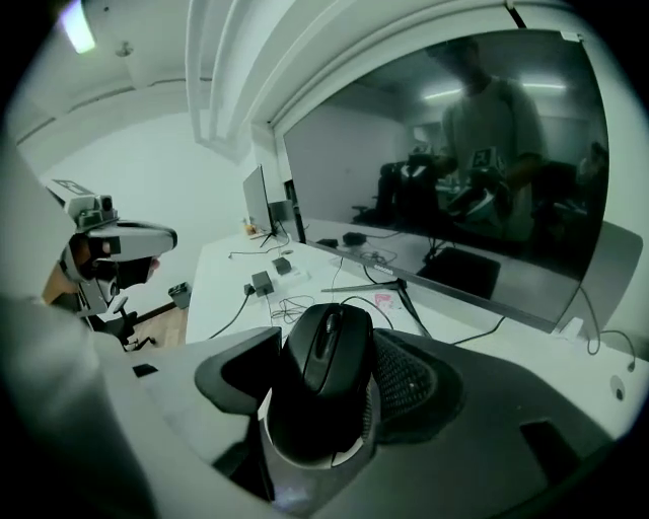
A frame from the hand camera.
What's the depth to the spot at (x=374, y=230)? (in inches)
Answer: ~11.1 inches
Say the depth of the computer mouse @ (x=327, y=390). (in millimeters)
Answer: ~74 millimeters
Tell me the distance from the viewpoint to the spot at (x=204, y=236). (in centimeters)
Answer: ~177.4 centimeters
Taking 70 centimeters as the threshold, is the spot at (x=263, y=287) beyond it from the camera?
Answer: no
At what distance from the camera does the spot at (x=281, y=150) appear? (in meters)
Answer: ~1.235 meters
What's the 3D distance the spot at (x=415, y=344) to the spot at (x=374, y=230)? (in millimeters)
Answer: ~236 millimeters
